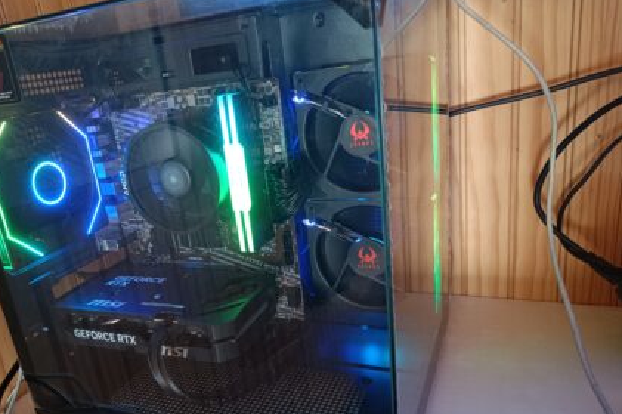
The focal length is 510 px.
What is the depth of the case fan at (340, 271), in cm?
51.3
